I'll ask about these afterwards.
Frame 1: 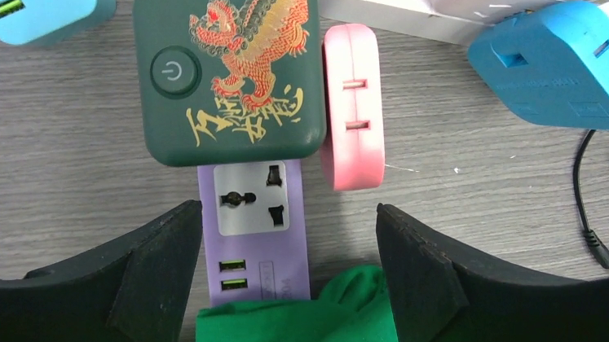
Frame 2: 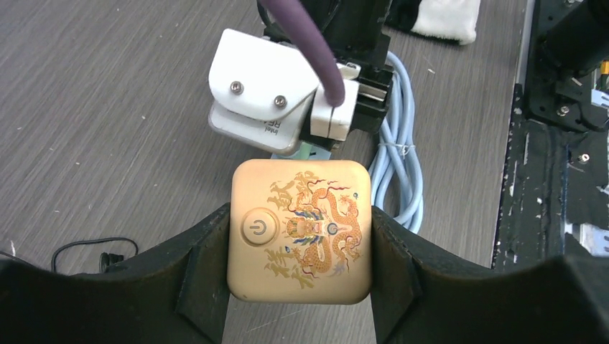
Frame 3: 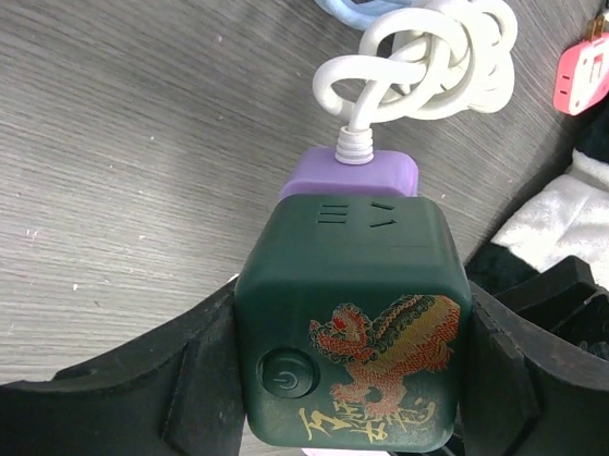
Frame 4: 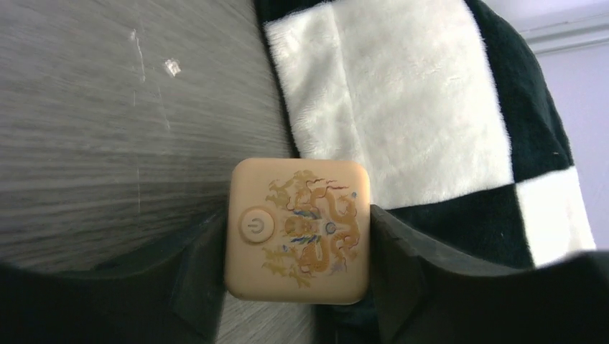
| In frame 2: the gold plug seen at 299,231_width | 0.05 meters |
